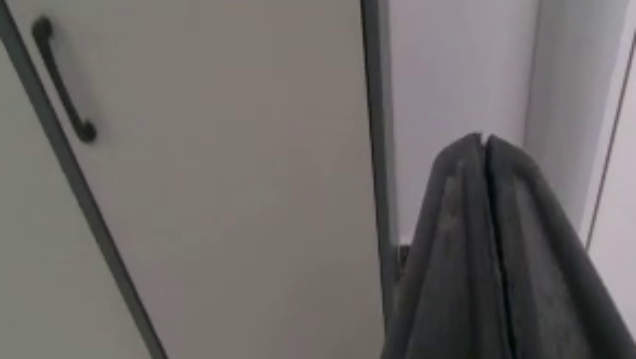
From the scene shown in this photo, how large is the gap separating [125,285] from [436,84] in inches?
16.12

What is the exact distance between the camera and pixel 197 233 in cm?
64.8

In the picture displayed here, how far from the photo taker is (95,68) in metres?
0.55

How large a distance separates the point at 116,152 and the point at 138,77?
0.247 feet

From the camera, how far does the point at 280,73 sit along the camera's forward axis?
0.54 meters

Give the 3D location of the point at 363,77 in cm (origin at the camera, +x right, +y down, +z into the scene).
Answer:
(3.7, -7.7, 54.0)

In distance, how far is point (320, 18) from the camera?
0.51m

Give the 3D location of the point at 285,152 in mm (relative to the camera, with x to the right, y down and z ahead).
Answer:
(-23, -22, 585)

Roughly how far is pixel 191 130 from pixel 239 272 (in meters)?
0.16

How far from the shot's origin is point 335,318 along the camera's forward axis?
0.71 metres

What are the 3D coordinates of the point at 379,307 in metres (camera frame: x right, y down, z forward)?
(0.063, 0.127, 0.703)

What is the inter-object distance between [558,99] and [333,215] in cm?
25.6

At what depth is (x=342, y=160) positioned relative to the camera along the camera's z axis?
1.919 ft

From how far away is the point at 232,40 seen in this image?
52.6 centimetres

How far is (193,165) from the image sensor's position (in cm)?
59.9

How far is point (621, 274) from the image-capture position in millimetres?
643

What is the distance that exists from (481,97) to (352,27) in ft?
1.24

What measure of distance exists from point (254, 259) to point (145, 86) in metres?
0.19
